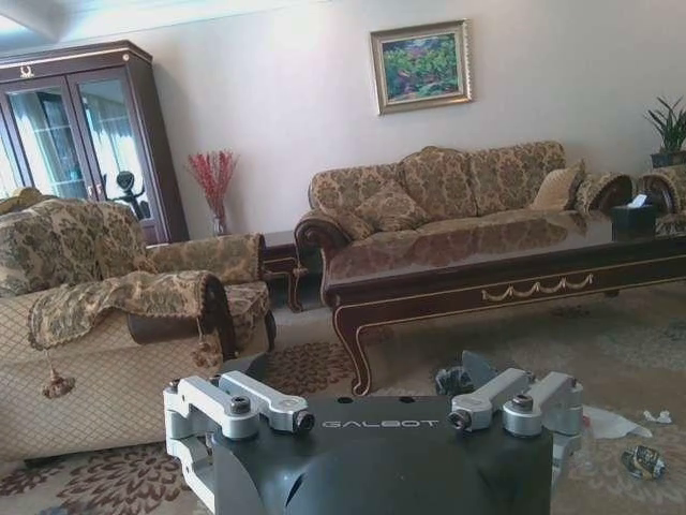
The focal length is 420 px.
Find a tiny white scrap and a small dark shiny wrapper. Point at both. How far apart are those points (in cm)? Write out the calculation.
Tiny white scrap: at (656, 416), depth ≈ 138.9 cm
Small dark shiny wrapper: at (642, 460), depth ≈ 117.0 cm
Offset in the image plane ≈ 20.6 cm
Depth offset = 138.9 - 117.0 = 21.9 cm
Total distance = sqrt(offset in the image plane^2 + depth offset^2) = sqrt(20.6^2 + 21.9^2) = 30.1 cm
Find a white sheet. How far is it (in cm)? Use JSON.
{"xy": [614, 423], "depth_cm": 137.2}
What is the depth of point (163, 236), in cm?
327.8
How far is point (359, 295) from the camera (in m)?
1.697
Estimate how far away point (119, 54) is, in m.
2.992
